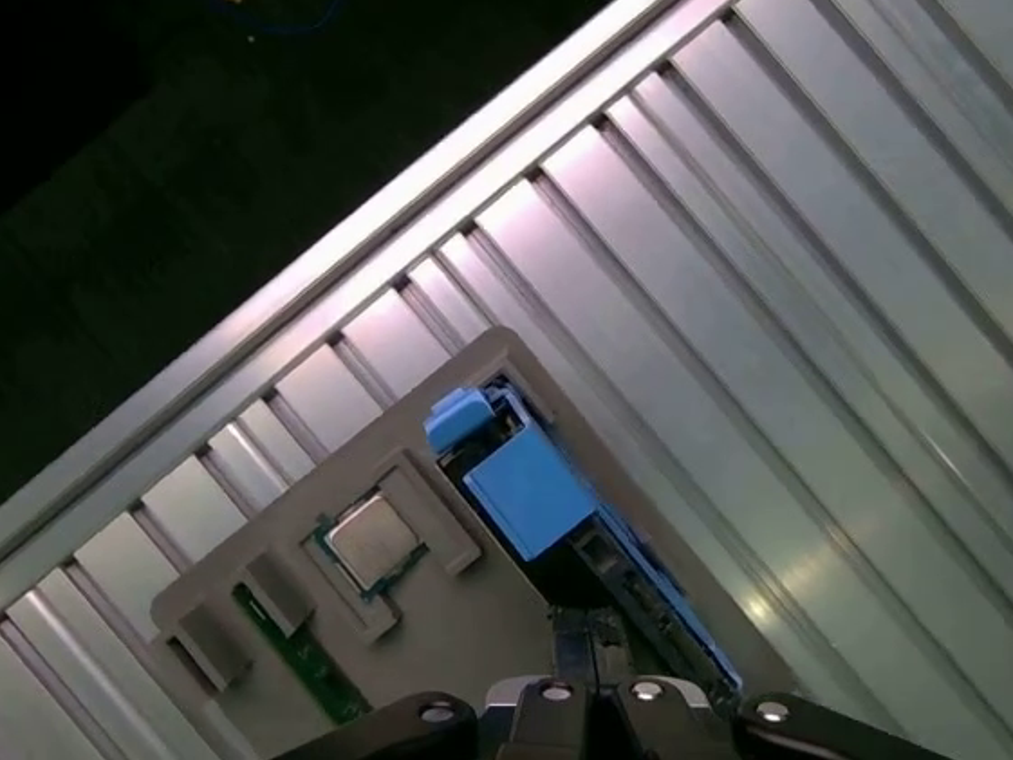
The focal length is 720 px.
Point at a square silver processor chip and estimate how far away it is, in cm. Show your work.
Location: (371, 538)
Opposite edges: (349, 511), (395, 571)
Size in pixels = √((395 - 349)² + (571 - 511)²) = 76 px
Actual size ≈ 3.3 cm
Distance from the camera = focal length × actual size / size in pixels = 720 × 3.3 / 76 = 31.3 cm
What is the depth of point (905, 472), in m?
0.332
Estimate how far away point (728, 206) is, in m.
0.335
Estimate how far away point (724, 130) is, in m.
0.334
